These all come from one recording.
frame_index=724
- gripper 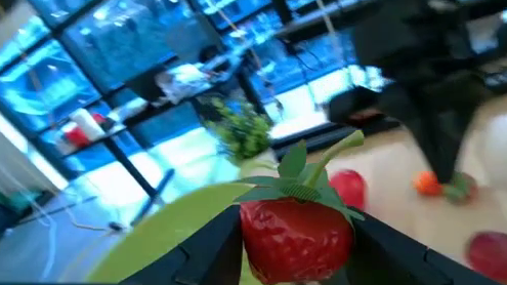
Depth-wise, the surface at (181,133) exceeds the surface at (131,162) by 0.91 m.
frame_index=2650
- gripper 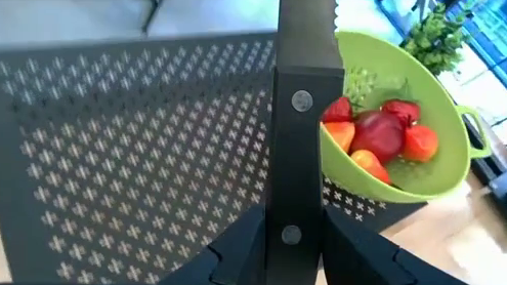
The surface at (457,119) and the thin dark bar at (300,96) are 0.24 m apart.
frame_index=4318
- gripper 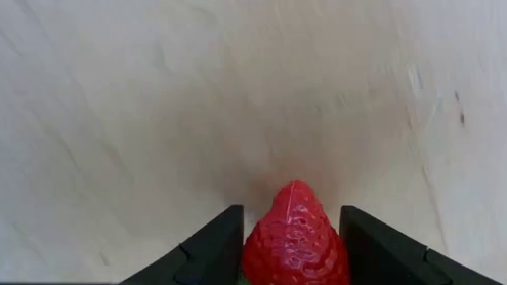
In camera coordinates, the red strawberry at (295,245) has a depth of 0.08 m.
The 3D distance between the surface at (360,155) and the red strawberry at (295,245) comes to 0.04 m.
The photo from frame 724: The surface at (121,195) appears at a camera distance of 3.48 m.
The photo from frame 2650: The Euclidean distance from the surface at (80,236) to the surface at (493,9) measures 3.30 m.
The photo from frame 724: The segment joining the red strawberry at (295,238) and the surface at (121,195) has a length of 3.70 m.
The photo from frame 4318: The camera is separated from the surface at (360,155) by 0.11 m.
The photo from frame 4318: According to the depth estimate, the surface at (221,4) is 0.09 m from the camera.
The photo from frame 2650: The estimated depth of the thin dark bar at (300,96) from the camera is 0.09 m.
